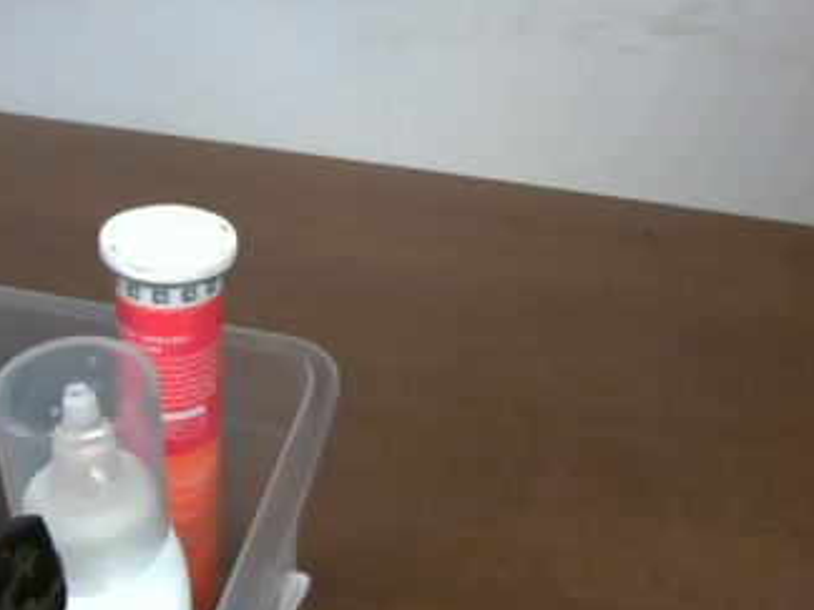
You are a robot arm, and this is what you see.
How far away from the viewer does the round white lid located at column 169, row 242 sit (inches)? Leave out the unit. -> 8.4
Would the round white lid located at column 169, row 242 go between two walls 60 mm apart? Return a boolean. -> true
